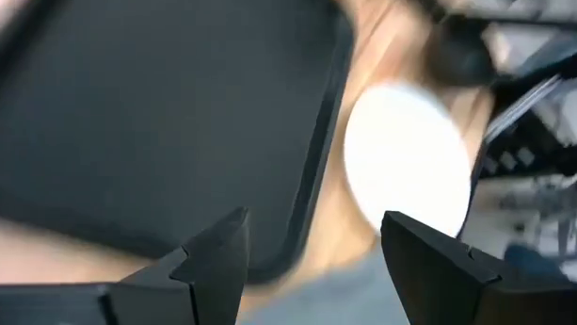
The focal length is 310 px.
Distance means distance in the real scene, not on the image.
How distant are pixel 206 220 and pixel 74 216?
0.425ft

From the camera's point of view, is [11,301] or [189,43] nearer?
[11,301]

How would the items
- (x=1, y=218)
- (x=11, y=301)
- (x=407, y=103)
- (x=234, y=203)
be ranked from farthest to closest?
(x=407, y=103) > (x=234, y=203) > (x=1, y=218) > (x=11, y=301)

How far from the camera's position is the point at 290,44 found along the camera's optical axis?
1.563ft

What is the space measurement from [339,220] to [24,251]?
0.361m

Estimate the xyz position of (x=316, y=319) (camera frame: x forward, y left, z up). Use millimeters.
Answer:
(396, -37, -207)

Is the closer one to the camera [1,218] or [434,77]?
[1,218]

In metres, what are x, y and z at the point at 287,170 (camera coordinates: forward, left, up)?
(0.425, 0.001, -0.012)

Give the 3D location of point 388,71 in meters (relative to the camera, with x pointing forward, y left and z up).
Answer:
(0.561, -0.183, 0.168)

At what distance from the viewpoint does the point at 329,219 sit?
1.451 ft

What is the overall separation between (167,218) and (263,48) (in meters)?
0.274

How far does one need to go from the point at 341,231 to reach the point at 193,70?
301 millimetres

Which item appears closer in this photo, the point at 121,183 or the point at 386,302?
the point at 121,183

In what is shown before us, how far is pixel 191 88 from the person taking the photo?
0.385m

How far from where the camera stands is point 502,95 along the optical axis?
641mm

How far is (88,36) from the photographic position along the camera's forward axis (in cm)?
34.0

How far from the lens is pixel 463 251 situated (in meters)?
0.071

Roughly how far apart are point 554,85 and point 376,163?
393 mm

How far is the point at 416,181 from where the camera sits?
1.766 feet

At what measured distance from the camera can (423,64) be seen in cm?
60.6

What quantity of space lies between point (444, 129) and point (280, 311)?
0.451m

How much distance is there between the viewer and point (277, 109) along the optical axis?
0.439 meters

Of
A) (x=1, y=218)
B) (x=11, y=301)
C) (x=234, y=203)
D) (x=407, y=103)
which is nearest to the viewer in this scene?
(x=11, y=301)
